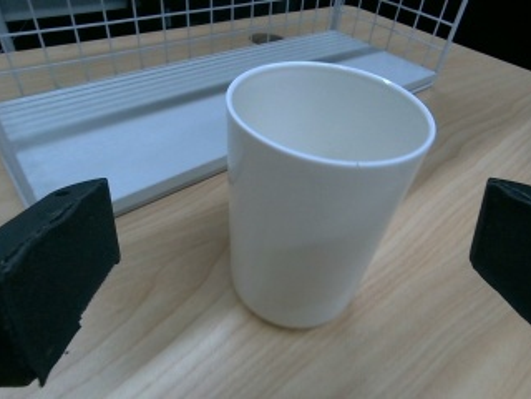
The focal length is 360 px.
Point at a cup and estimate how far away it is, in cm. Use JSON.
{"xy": [327, 192], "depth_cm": 11.2}
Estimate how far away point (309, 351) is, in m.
0.168
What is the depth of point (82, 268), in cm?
7.5
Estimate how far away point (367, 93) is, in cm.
15.4
